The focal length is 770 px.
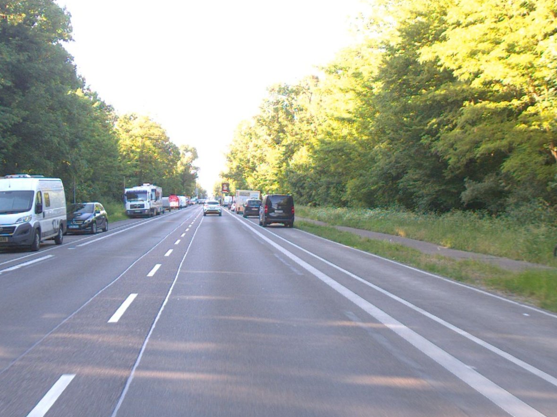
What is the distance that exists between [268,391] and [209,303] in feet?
17.3

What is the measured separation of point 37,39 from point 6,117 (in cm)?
744

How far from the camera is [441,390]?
646 cm

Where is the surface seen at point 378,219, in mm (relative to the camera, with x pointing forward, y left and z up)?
(43459, -5607, -569)

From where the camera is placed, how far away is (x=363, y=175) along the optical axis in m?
53.9

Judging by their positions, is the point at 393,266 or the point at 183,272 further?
the point at 393,266

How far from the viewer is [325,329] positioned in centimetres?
918

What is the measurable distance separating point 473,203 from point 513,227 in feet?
30.1

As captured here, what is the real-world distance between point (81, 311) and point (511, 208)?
22591mm

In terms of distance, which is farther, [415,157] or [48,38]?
[48,38]

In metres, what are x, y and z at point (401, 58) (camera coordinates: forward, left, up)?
(35.45, -5.65, 6.55)

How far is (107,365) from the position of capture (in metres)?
7.04

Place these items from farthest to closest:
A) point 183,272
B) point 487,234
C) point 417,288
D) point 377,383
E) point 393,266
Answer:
point 487,234 → point 393,266 → point 183,272 → point 417,288 → point 377,383

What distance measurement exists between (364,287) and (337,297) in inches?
70.9

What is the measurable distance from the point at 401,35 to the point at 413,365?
30254 mm

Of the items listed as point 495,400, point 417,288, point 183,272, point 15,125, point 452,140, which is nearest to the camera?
point 495,400

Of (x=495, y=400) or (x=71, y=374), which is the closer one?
(x=495, y=400)

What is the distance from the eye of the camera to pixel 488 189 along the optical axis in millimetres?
31627

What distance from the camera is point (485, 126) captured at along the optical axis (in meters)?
29.3

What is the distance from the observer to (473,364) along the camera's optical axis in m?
7.51

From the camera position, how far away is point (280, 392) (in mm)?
6128

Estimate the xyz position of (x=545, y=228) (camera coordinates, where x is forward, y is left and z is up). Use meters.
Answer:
(21.99, -7.48, -0.53)

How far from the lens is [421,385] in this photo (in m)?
6.50
